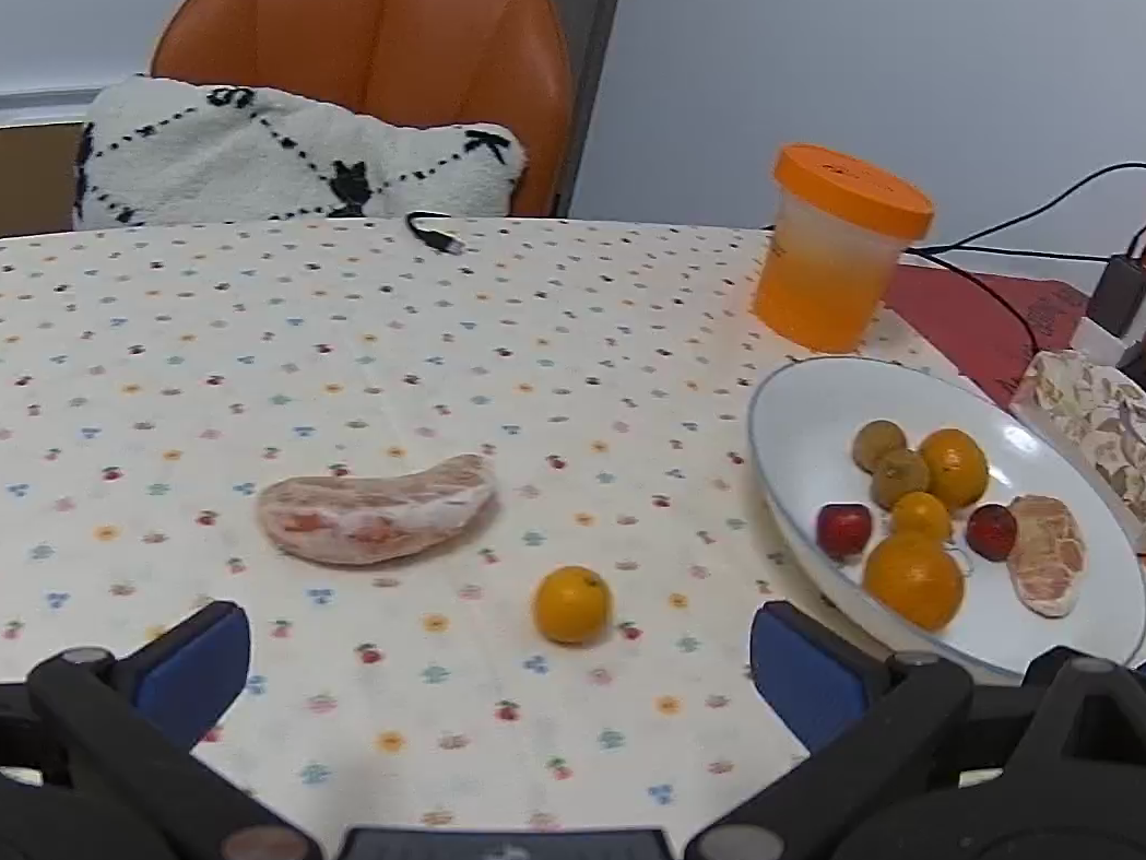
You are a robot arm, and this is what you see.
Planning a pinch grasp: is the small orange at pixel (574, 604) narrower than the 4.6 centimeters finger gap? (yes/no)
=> yes
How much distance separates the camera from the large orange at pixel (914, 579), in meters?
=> Somewhere near 0.26 meters.
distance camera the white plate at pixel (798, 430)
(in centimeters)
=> It's about 35 centimeters away.
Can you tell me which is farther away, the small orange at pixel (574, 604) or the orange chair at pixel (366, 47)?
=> The orange chair is further.
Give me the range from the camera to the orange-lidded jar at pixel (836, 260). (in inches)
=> Close to 17 inches.
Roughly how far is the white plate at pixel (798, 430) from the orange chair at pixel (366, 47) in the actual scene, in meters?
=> They're about 0.73 meters apart.
